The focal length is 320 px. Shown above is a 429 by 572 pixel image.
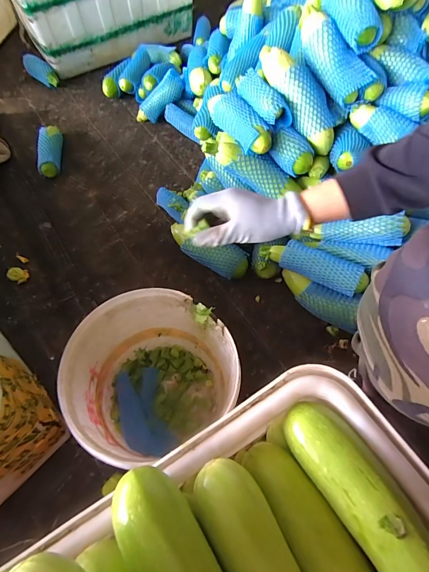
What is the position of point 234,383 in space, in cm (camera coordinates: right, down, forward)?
(3.0, 14.6, 48.2)

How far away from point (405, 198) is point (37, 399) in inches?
24.63

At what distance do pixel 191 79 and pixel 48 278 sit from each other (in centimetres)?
71.6

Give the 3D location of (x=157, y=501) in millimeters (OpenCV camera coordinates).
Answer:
(-46, 173, 258)

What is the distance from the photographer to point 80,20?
114.3 cm

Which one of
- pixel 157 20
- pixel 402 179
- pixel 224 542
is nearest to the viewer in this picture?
pixel 224 542

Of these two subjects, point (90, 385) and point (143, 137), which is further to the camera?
point (143, 137)

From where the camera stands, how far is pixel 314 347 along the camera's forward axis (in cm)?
71.8

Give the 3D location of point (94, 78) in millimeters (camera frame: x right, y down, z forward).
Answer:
(-473, -817, 1271)

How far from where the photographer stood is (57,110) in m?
1.175

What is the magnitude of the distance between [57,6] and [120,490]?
1444 mm

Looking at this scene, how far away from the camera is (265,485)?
0.310 meters

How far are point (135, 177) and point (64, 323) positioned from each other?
0.493m

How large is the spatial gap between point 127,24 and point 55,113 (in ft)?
1.508

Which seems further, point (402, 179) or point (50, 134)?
point (50, 134)

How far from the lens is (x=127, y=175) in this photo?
1.003m

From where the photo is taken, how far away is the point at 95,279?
2.705 ft

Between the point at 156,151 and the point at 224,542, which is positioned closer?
the point at 224,542

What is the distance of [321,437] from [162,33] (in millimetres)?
1571

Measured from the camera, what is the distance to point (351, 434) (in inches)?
12.52

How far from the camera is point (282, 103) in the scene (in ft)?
2.232

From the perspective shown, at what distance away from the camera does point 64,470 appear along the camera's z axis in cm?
63.2

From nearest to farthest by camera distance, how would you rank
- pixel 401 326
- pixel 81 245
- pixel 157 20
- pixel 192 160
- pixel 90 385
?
pixel 401 326
pixel 90 385
pixel 81 245
pixel 192 160
pixel 157 20
